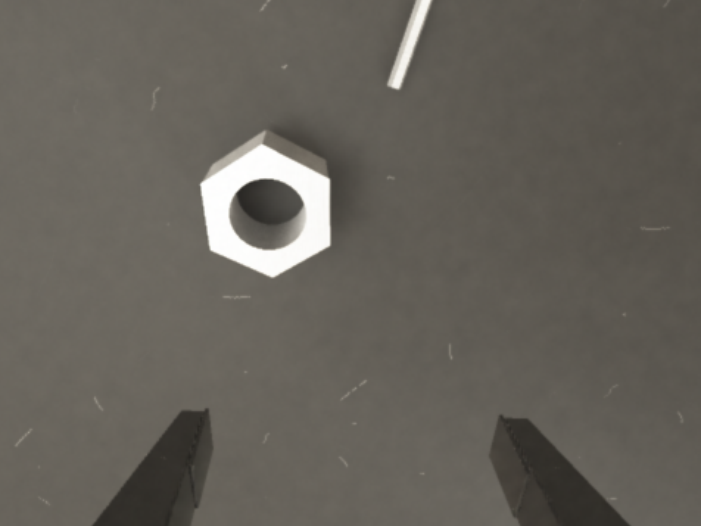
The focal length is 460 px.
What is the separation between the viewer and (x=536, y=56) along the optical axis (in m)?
0.14

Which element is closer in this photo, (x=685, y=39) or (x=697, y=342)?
(x=685, y=39)

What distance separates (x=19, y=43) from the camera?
4.97 inches

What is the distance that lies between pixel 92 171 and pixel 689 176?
0.21 metres

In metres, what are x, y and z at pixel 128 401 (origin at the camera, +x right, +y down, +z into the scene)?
(-0.100, 0.063, 0.198)

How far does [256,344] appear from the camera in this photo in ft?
0.62

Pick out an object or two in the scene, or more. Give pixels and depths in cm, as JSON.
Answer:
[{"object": "nut", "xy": [254, 235], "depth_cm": 15.2}]

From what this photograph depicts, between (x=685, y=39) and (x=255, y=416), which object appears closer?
(x=685, y=39)

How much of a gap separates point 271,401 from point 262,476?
5.2cm

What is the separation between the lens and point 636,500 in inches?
10.23

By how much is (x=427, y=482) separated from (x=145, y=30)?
235 mm

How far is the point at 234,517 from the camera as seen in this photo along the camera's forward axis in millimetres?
244

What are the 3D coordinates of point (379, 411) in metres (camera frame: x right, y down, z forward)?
(0.012, 0.068, 0.214)

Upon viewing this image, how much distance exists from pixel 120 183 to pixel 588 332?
0.19 metres

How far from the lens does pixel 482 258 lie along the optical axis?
179 mm

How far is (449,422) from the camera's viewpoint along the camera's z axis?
22.1 centimetres

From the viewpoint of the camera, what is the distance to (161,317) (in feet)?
0.58
